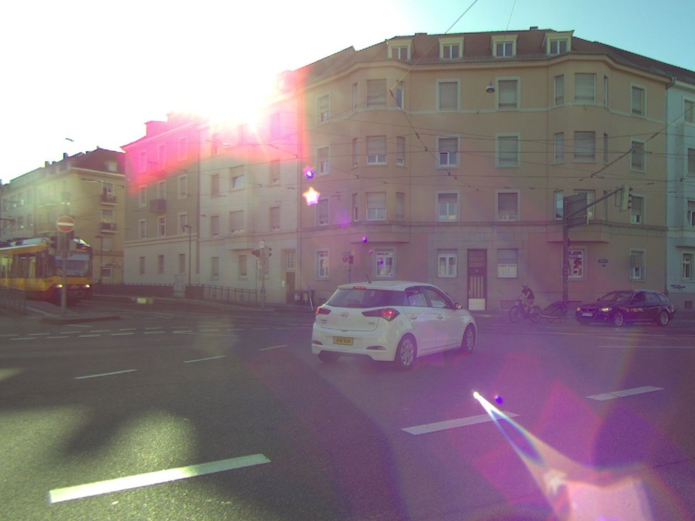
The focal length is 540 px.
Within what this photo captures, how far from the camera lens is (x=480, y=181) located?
3311cm

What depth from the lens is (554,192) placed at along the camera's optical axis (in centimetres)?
3198

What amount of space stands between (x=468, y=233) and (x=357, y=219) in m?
6.99

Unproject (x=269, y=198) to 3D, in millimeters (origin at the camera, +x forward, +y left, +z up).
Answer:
(41084, 5703, 4408)

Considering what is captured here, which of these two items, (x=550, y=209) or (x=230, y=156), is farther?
(x=230, y=156)

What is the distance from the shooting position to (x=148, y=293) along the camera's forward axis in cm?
3443

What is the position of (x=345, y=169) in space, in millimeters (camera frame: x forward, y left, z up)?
(35271, 82, 5675)

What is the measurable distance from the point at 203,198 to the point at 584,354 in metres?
41.9

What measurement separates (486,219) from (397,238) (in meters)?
5.65

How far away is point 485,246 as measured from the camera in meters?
32.9

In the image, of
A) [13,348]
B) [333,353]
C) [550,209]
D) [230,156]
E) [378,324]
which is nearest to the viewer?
[378,324]

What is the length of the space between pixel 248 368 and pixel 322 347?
1299 mm

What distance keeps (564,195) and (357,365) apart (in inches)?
980

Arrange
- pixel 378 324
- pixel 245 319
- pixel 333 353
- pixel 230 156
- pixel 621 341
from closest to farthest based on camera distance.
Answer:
pixel 378 324, pixel 333 353, pixel 621 341, pixel 245 319, pixel 230 156

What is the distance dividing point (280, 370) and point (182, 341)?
165 inches

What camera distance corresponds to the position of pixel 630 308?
1944 cm

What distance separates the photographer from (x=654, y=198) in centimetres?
3393

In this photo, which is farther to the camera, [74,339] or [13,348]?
[74,339]

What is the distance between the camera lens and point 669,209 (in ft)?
113

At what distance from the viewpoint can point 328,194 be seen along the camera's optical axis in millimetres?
36364

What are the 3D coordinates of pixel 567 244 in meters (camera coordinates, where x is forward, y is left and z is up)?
(32.12, -13.49, 0.97)

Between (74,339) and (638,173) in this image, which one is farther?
(638,173)

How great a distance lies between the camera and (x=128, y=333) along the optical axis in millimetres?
13250
